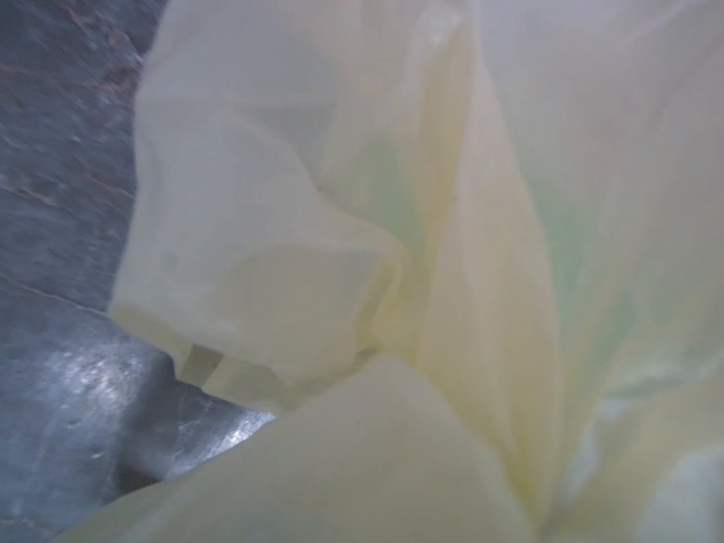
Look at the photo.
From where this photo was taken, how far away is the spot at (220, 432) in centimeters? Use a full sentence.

The camera is separated from the spot at (220, 432) by 11 cm.

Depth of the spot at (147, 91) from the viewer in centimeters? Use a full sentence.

Measured from the camera, the spot at (147, 91) is 10 cm away.

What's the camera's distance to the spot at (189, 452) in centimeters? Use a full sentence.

Along the camera's viewing axis, the spot at (189, 452) is 11 cm out.

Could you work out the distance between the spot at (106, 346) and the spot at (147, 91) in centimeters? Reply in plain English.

Straight-line distance, the spot at (106, 346) to the spot at (147, 91): 7 cm.

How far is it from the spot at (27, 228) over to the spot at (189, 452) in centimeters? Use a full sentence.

The spot at (27, 228) and the spot at (189, 452) sit about 8 cm from each other.

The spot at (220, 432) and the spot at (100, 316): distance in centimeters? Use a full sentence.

The distance from the spot at (220, 432) to the spot at (100, 316) is 5 cm.

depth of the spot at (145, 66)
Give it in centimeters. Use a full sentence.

From where the picture was taken, the spot at (145, 66) is about 9 cm away.

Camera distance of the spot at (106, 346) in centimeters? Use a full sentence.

The depth of the spot at (106, 346) is 10 cm.

